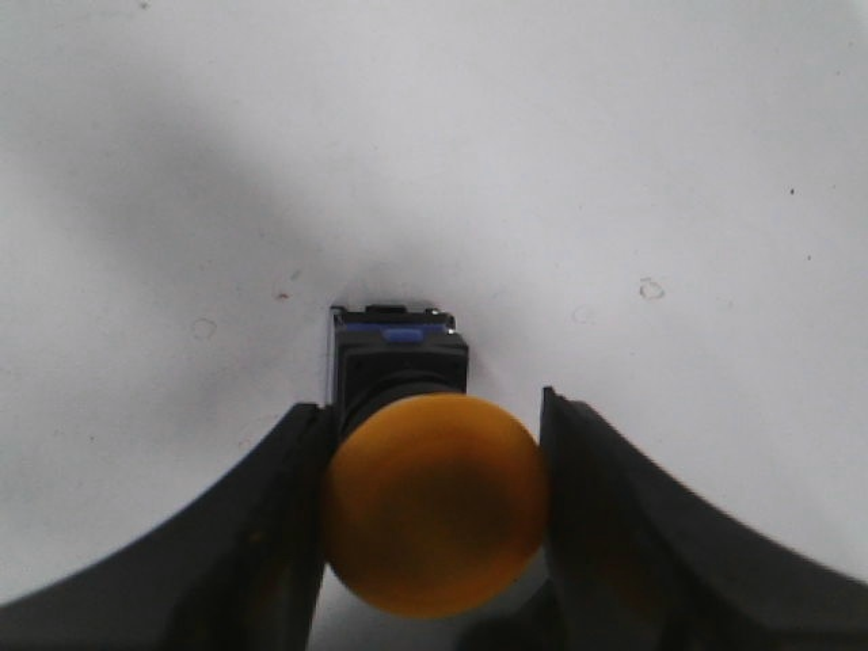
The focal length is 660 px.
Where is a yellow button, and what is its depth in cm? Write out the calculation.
Position in the image: (436, 514)
Opposite edges: (322, 505), (547, 505)
Size in the image = 547 − 322 = 225 px
Actual size ≈ 3.7 cm
Depth = focal length × actual size / size in the image = 660 × 3.7 / 225 = 10.9 cm
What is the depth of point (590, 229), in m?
0.19
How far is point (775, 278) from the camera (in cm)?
21.3
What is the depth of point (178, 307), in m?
0.16
